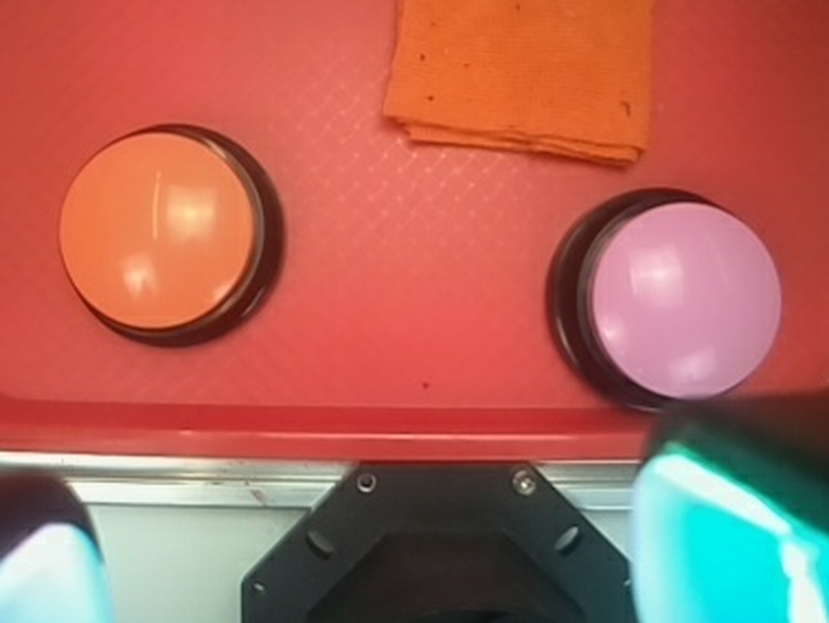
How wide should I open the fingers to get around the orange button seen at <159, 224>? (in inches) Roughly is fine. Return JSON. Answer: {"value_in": 3}
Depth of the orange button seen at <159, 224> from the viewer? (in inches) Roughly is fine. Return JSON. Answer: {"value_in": 10}
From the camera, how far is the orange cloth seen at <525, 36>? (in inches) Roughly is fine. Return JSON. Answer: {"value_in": 11}
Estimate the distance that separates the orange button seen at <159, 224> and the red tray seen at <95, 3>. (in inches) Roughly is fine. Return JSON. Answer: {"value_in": 4}
